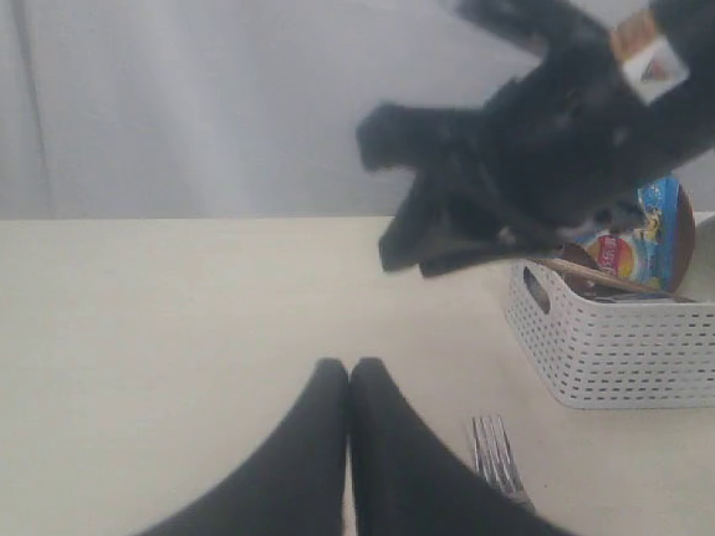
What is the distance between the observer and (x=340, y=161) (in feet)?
2.562

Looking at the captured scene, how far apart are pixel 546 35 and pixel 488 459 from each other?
0.262 m

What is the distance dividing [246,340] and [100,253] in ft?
0.697

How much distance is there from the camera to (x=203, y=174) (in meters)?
0.791

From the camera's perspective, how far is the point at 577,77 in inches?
8.54

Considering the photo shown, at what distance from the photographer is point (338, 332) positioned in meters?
0.509

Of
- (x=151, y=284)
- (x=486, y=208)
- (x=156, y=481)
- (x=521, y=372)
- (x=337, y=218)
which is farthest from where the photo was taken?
(x=337, y=218)

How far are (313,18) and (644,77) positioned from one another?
0.578 metres

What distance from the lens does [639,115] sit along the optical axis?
0.210m

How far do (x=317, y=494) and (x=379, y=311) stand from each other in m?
0.470

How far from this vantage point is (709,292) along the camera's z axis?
0.523 m

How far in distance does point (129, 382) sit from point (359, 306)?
199 mm

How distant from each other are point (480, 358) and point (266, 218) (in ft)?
1.116

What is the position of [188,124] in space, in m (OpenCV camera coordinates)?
(-0.213, -0.181, 0.768)

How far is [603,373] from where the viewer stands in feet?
1.389

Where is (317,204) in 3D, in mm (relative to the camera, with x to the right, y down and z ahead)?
(-53, -84, 807)

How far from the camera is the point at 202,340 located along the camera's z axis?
0.491 meters

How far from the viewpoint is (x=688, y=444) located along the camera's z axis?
16.26 inches

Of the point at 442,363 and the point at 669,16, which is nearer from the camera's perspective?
the point at 669,16

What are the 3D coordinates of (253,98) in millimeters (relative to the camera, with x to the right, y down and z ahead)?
(-130, -210, 756)

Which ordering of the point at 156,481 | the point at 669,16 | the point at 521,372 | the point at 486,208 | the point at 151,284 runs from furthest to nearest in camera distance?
1. the point at 151,284
2. the point at 521,372
3. the point at 156,481
4. the point at 486,208
5. the point at 669,16

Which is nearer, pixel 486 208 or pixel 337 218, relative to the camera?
pixel 486 208
